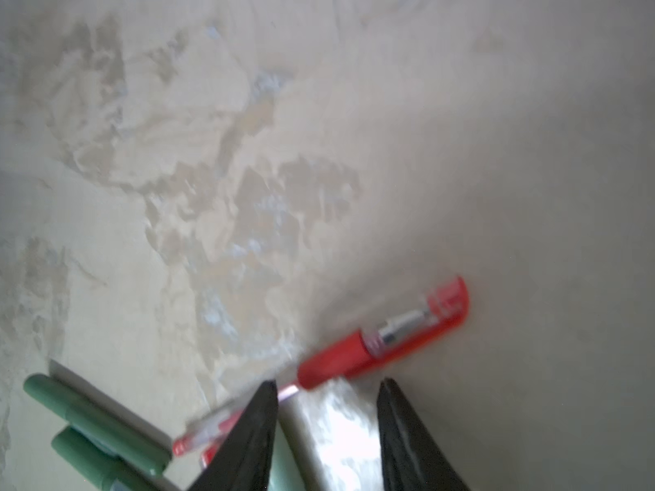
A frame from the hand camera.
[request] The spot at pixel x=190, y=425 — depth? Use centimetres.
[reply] Depth: 14.0 cm.
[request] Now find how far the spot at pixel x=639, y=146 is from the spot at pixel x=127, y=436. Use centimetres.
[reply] Estimated: 23.9 cm.
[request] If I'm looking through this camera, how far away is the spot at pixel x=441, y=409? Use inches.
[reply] It's roughly 3.6 in from the lens.
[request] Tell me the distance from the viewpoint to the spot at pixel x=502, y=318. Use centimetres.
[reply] Close to 8.5 cm.
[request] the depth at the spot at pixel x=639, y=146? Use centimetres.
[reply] That's 7.2 cm.
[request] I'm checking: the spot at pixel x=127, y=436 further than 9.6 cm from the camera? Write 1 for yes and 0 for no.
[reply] 1
